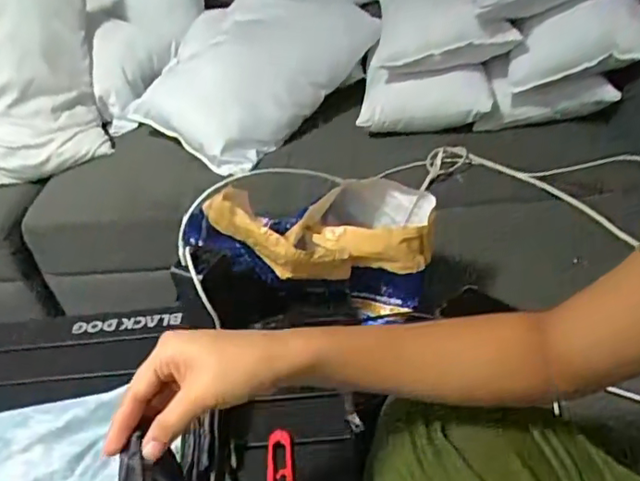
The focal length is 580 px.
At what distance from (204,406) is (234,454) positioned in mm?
249

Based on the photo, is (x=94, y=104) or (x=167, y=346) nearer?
(x=167, y=346)

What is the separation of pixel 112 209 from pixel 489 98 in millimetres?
764

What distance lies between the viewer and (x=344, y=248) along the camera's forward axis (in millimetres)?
700

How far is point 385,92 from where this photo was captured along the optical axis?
3.669 feet

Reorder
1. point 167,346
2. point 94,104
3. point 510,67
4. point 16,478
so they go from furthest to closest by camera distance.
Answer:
1. point 94,104
2. point 510,67
3. point 16,478
4. point 167,346

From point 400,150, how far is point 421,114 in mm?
92

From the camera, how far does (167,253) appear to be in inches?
47.41

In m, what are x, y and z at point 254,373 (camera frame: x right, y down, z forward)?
(-0.044, 0.089, 0.389)

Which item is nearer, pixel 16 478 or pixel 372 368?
pixel 372 368

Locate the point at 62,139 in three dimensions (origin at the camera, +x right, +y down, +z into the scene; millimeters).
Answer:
(-551, -217, 1244)

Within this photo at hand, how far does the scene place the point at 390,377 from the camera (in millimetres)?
417

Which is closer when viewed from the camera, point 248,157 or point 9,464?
point 9,464

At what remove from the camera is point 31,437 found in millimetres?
608

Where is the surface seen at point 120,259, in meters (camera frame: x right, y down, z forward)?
(-0.415, 0.039, 1.210)

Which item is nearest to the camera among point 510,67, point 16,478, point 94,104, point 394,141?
point 16,478

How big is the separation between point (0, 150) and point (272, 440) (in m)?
0.939

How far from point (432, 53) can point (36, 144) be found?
0.819m

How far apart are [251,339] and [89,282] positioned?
0.945 metres

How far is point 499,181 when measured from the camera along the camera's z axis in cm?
101.0

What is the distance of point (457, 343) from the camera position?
422 millimetres

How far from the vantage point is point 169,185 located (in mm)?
1189

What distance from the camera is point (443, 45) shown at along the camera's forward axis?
104.6 centimetres
